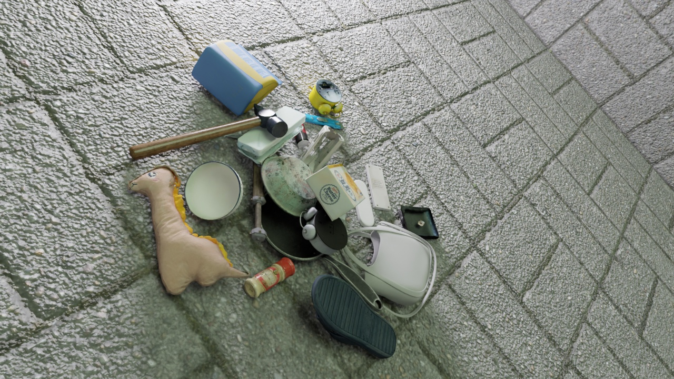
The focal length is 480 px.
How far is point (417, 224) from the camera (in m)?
1.277
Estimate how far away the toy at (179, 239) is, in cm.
91.5
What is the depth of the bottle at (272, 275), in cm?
96.5
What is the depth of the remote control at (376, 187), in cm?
129.1
